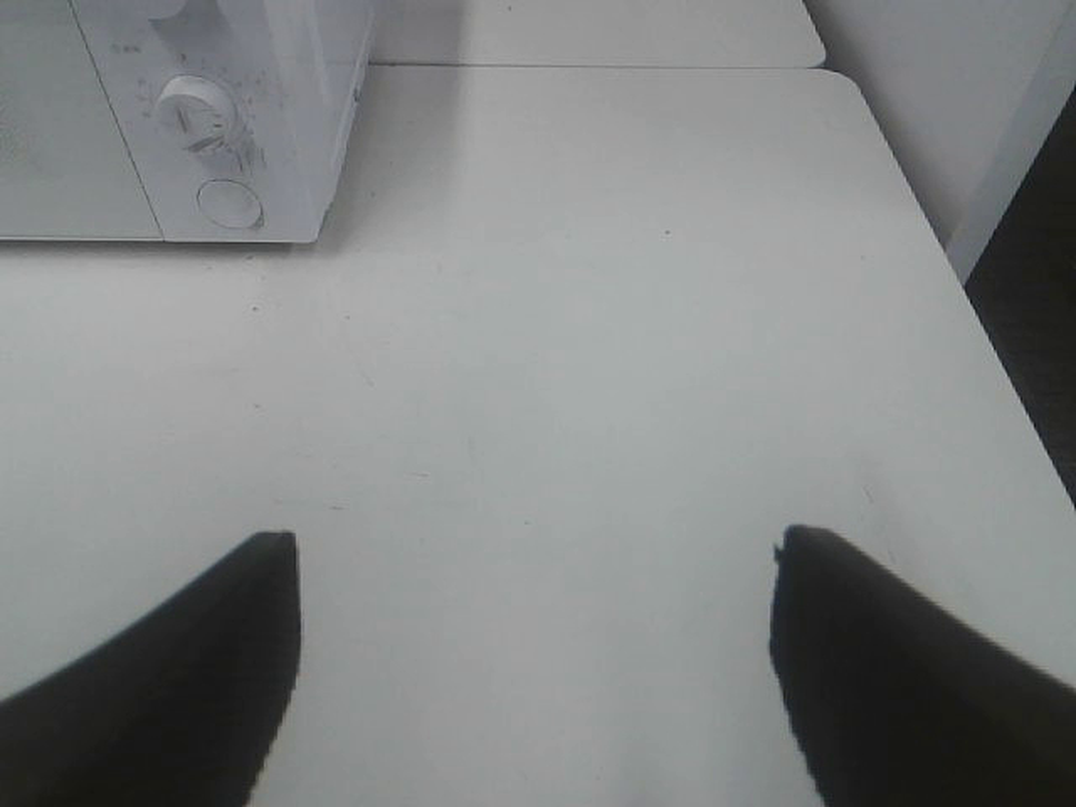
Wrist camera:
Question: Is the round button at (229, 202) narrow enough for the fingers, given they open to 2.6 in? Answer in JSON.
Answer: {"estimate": true}

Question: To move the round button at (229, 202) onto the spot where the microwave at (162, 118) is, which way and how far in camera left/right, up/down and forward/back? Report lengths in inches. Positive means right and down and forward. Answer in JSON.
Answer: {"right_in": -0.5, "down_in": -1.2, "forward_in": -2.3}

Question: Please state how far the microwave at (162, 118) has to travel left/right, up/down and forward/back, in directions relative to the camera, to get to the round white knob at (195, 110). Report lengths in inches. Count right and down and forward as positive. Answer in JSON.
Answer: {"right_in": 0.7, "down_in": -0.1, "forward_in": -0.1}

